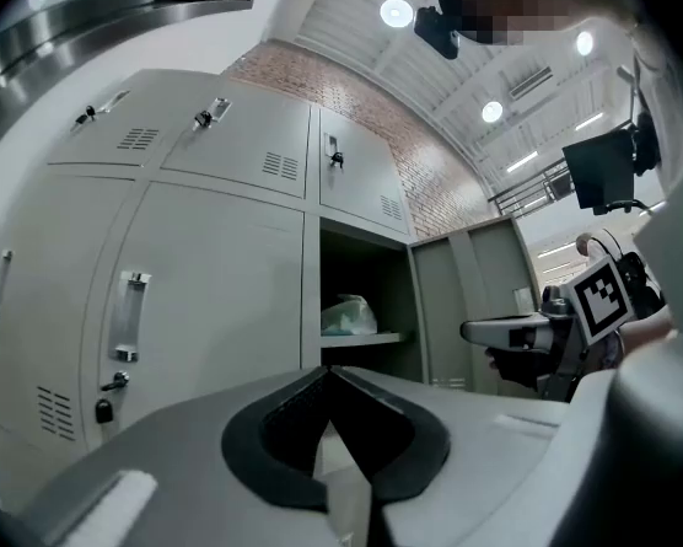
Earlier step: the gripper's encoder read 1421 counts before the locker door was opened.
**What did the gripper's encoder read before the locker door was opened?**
The encoder read 1421 counts.

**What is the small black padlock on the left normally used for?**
It is used to keep a door locked so others can't open it.

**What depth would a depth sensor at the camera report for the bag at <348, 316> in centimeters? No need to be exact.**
About 40 cm.

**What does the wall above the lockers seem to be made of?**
Brick

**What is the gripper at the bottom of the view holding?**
The gripper isn't holding anything.

